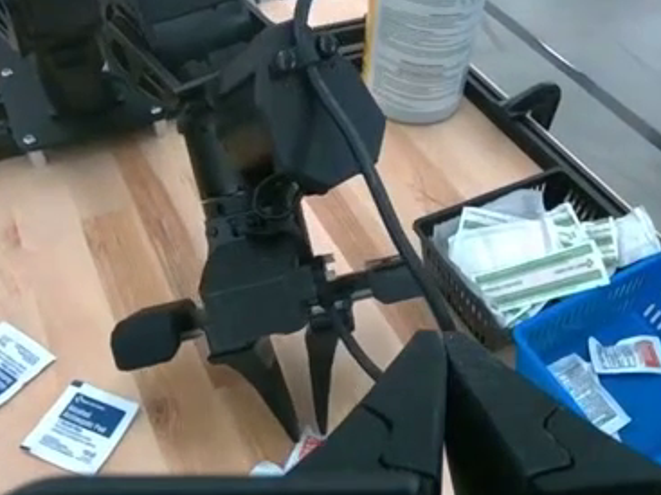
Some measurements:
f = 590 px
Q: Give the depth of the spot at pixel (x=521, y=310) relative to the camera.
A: Approximately 15.3 inches.
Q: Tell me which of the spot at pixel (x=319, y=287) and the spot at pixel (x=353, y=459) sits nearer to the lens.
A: The closer one is the spot at pixel (x=353, y=459).
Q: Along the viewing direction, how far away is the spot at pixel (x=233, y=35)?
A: 12.4 inches.
